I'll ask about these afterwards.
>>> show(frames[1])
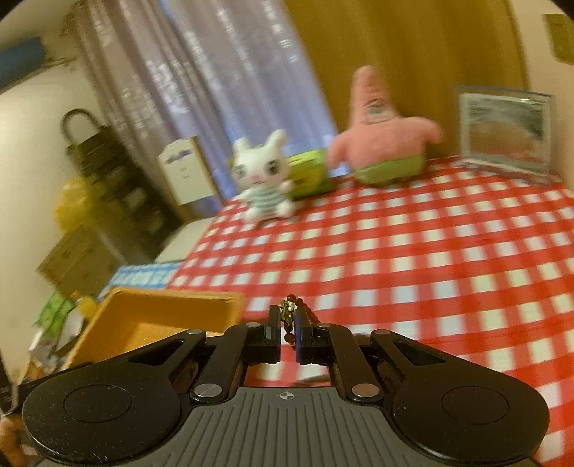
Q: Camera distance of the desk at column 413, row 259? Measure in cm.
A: 35.8 cm
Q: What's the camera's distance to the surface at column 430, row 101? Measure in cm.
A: 45.6 cm
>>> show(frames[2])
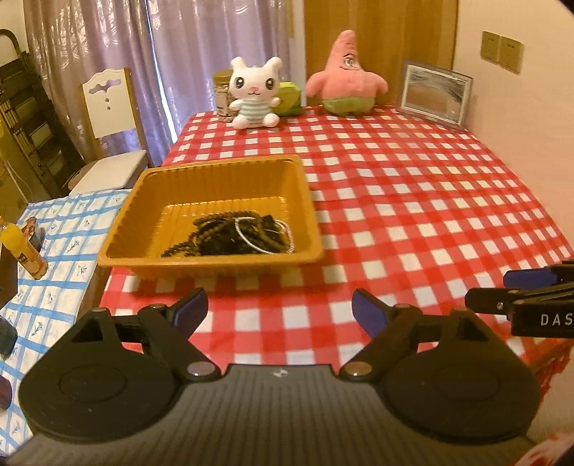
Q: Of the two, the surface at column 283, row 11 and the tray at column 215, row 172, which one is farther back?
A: the surface at column 283, row 11
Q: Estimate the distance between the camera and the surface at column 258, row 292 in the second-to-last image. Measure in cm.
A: 43.8 cm
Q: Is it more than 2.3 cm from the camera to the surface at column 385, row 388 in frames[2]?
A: yes
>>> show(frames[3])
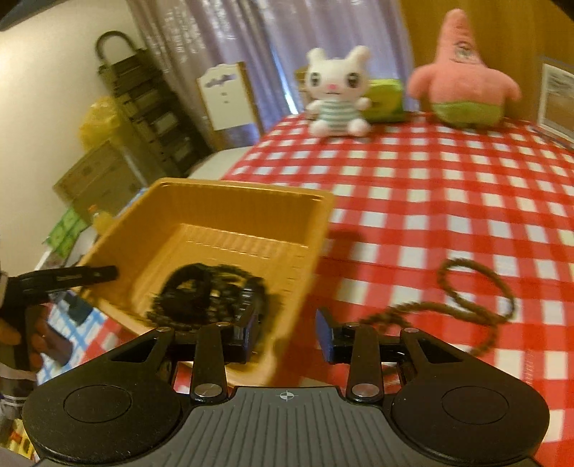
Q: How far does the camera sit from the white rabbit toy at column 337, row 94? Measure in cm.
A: 42.5 cm
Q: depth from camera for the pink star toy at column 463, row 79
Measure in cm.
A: 32.2 cm
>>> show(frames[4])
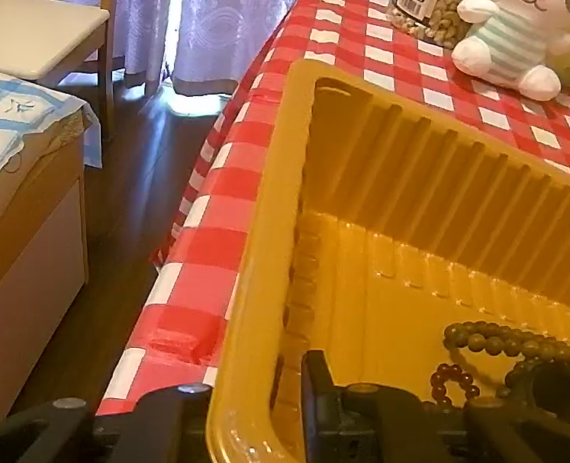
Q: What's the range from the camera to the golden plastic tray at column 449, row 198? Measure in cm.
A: 27.7 cm
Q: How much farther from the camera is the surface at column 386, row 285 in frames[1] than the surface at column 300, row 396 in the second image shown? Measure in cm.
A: 29.4 cm
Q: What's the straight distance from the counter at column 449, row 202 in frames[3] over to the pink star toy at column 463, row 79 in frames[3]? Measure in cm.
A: 25.6 cm
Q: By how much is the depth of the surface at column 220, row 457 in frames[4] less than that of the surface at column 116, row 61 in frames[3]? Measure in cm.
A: 129.7 cm
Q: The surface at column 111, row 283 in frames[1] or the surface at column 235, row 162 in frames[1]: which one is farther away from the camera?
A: the surface at column 111, row 283 in frames[1]
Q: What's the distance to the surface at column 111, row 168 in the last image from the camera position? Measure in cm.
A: 146.0 cm
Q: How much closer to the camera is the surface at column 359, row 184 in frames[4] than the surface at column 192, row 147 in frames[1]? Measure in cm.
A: 110.9 cm
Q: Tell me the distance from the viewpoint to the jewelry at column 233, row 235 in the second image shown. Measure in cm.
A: 33.9 cm
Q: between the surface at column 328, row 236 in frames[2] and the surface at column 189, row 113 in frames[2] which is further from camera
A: the surface at column 189, row 113 in frames[2]
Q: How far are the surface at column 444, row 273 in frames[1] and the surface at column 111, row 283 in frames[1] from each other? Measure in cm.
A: 165.8 cm
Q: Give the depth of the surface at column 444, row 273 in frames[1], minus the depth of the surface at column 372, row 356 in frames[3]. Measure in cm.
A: 24.3 cm
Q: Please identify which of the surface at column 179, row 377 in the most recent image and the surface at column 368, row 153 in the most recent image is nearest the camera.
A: the surface at column 179, row 377 in the most recent image
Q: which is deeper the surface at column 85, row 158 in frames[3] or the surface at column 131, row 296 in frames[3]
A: the surface at column 85, row 158 in frames[3]
